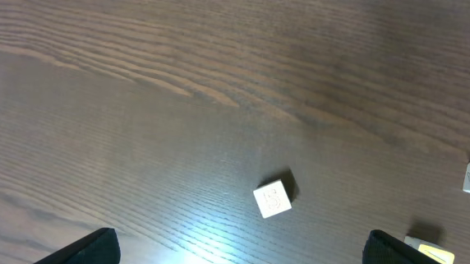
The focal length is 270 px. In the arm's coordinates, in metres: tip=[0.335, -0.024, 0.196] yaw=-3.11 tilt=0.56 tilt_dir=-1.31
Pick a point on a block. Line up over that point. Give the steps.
Block: at (270, 194)
Spot straight below the gripper: (262, 197)
Gap right in the image ≈ 0.008 m
Gap up in the image ≈ 0.004 m
Image right, in the arm's axes = (cos(yaw), sin(yaw)) = (cos(-3.11), sin(-3.11)) = (-1.000, -0.032)
Image up, in the arm's axes = (-sin(yaw), cos(yaw)) = (0.032, -1.000)
Move = gap right × image right + gap up × image up = 0.008 × (-1.000, -0.032) + 0.004 × (0.032, -1.000) = (-0.008, -0.004) m
New position = tip + move = (0.335, -0.024) + (-0.008, -0.004) = (0.327, -0.028) m
Length of the move = √((-0.008)² + (-0.004)²) = 0.009 m
Lined up before moving (within 0.02 m)? 0.009 < 0.02, so yes
